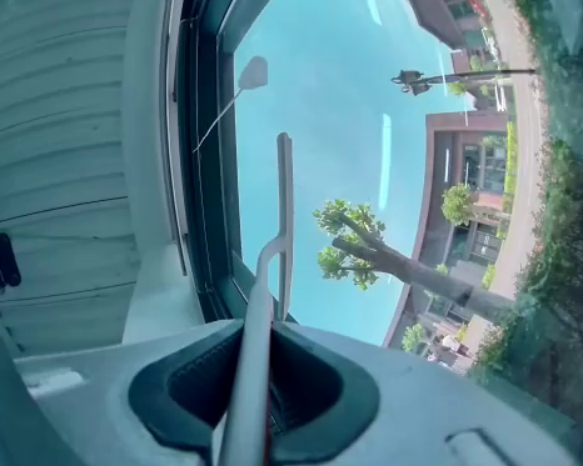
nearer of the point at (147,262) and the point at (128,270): the point at (147,262)
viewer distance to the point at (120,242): 1.077 meters
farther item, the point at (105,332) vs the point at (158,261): the point at (105,332)
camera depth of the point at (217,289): 0.488 meters
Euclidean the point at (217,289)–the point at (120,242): 1.216 meters
